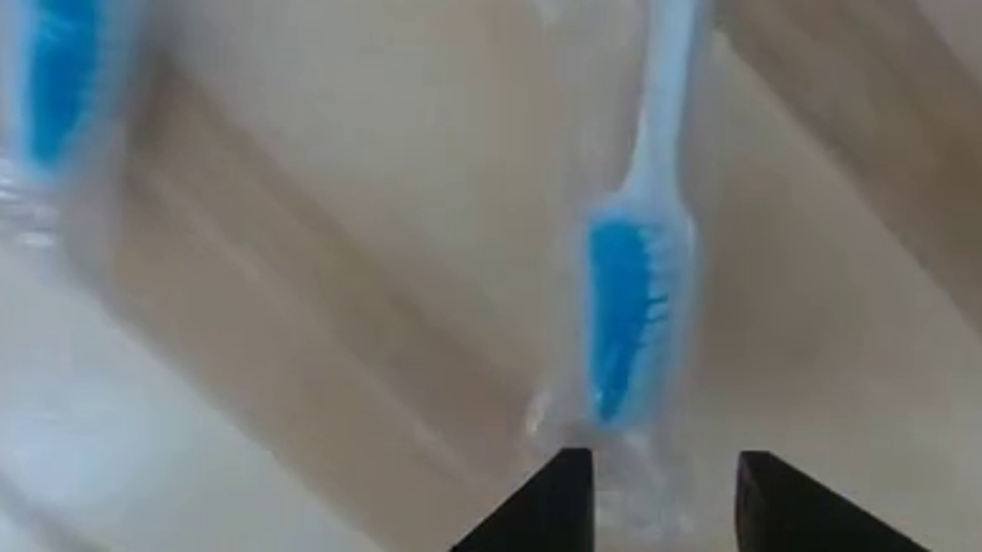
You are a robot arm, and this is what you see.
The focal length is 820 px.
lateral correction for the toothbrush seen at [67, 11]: left 7 centimetres
